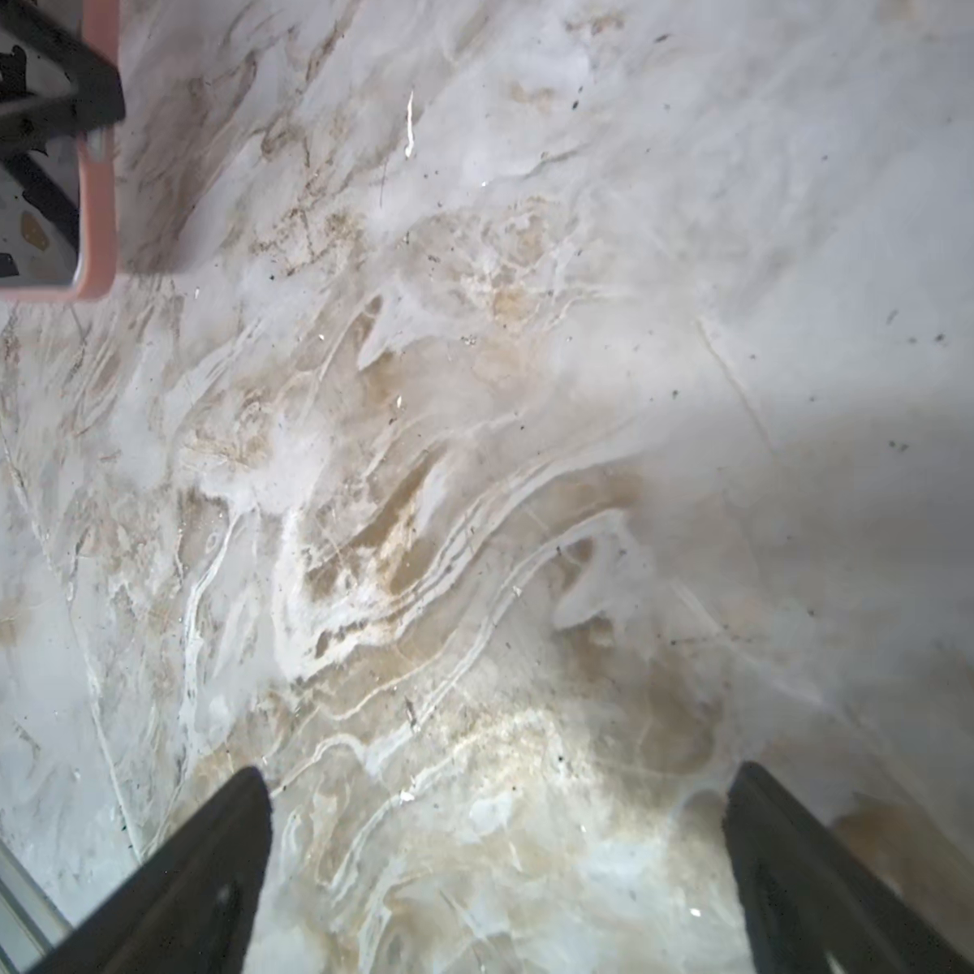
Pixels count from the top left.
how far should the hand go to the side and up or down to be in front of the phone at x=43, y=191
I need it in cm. Left 15.5 cm, up 8.7 cm.
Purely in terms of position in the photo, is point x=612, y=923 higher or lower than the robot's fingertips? Lower.
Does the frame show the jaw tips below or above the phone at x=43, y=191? Below.
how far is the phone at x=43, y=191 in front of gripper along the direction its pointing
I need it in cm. Approx. 14.9 cm.
